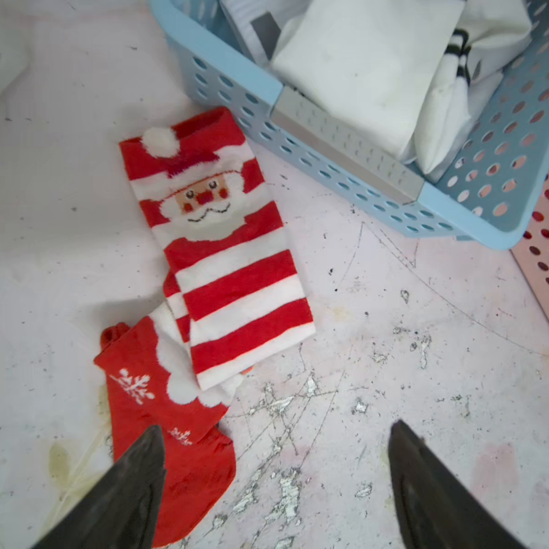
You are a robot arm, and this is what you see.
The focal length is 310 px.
Seen through the back of a slide of this image, which side holds the red snowflake sock at pixel (157, 394), left or right?
Answer: Right.
To line up the gripper with the red snowflake sock at pixel (157, 394), which way, right or left, should the gripper be moved in the camera's view?
Answer: Left.
Scanning the photo bottom row first and moving up, which gets encountered later, the red snowflake sock at pixel (157, 394) or the red-and-white striped Santa sock at pixel (223, 266)?
Answer: The red-and-white striped Santa sock.
